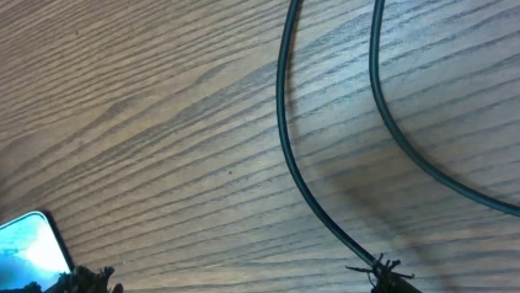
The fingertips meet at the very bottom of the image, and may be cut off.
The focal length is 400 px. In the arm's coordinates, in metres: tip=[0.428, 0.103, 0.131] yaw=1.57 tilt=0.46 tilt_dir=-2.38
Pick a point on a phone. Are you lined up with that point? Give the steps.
Phone: pixel (15, 256)
Going straight down, the gripper lands at: (323, 182)
Offset right in the image ≈ -0.233 m
Offset up in the image ≈ -0.073 m
Image right, in the arm's axes = (cos(yaw), sin(yaw)) = (cos(1.57), sin(1.57)) = (0.001, 1.000)
Image up, in the arm's axes = (-sin(yaw), cos(yaw)) = (-1.000, 0.001)
Move = offset right × image right + offset up × image up = -0.233 × (0.001, 1.000) + (-0.073) × (-1.000, 0.001) = (0.073, -0.233) m
New position = tip + move = (0.428, 0.103) + (0.073, -0.233) = (0.501, -0.130) m
Length of the move = √(0.073² + (-0.233)²) = 0.244 m
Lined up (within 0.02 m)? 0.244 ≥ 0.02, so no
